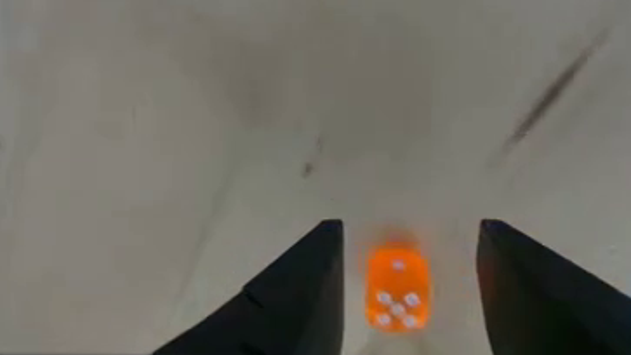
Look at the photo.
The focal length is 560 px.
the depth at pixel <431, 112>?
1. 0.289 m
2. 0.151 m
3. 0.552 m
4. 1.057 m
2. 0.151 m
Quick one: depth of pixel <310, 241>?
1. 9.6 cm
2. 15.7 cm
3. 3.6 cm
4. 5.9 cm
1. 9.6 cm
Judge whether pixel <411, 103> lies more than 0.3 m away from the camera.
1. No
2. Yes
1. No
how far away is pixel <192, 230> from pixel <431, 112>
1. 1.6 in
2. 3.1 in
2. 3.1 in
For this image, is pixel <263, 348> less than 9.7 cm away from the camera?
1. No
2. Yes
2. Yes
